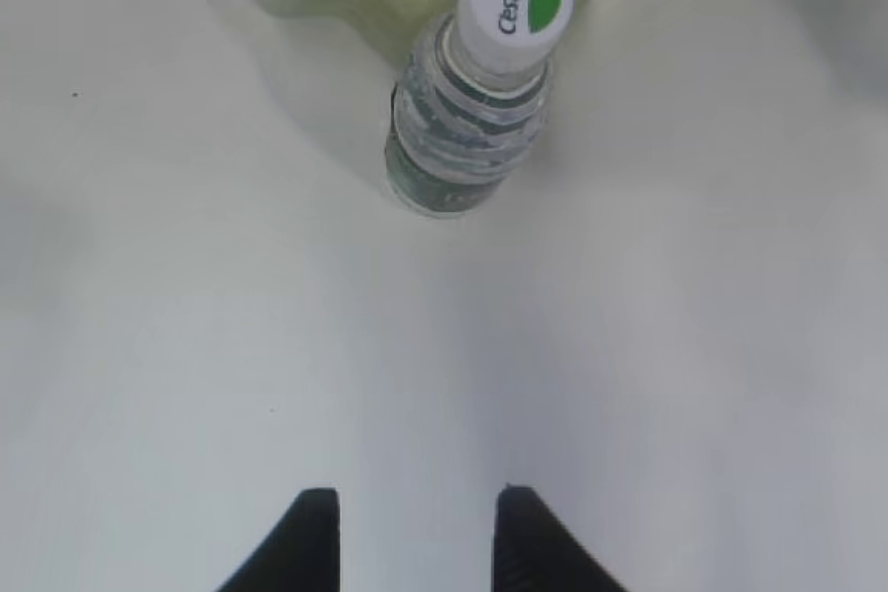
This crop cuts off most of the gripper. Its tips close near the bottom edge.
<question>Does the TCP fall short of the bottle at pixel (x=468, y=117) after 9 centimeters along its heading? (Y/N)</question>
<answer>Y.</answer>
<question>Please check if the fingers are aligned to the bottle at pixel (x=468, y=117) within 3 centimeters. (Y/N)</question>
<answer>N.</answer>
